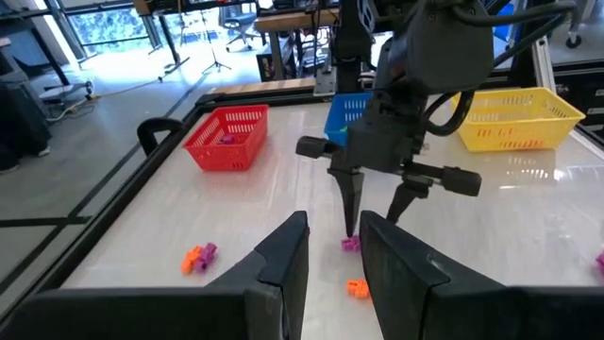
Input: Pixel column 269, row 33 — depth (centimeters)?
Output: 197.8cm
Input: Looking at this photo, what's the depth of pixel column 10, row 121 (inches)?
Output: 102.4in
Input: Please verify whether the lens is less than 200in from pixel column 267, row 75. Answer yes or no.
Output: yes
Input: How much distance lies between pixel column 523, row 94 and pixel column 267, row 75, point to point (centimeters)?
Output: 239.7cm
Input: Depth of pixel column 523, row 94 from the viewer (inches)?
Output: 20.6in
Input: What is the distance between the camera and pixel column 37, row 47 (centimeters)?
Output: 363.4cm
